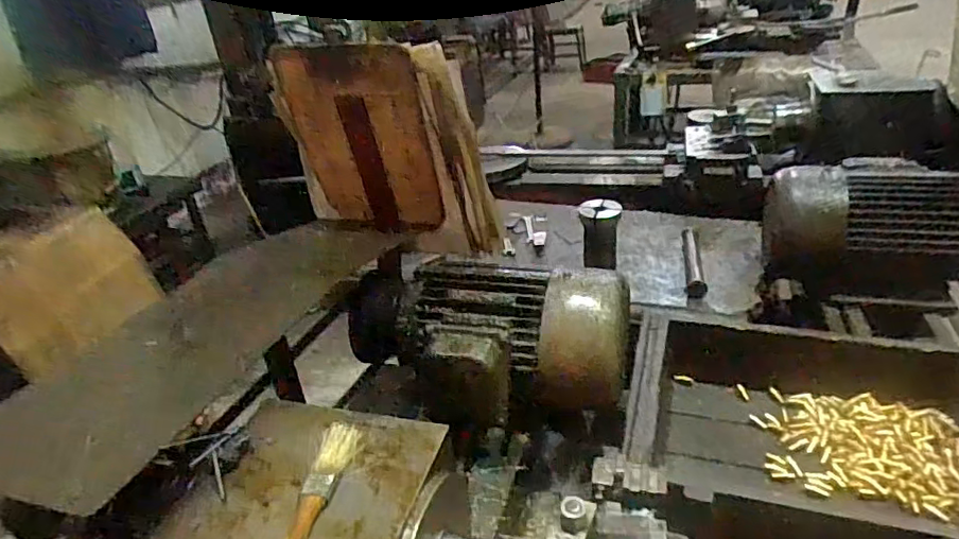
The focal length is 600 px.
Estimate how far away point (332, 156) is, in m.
0.834
